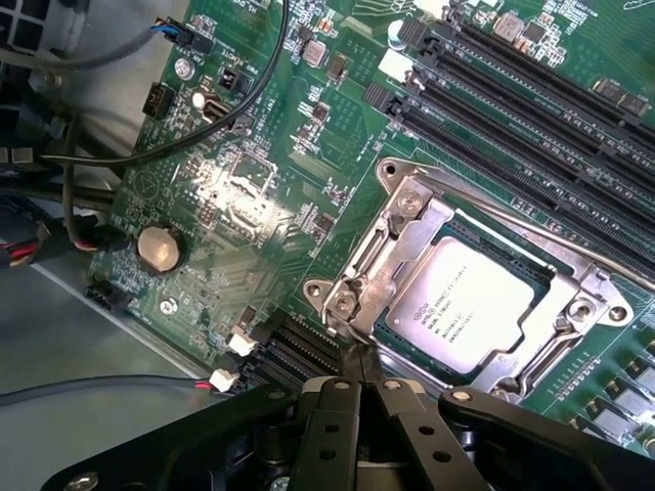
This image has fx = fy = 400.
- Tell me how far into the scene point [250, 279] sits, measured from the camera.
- About 170 mm
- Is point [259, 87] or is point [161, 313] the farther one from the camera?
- Point [161, 313]
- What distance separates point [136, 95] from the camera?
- About 178 mm
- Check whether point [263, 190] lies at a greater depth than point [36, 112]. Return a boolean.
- False
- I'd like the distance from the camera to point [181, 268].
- About 177 mm
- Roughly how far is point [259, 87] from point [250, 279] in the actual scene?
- About 77 mm
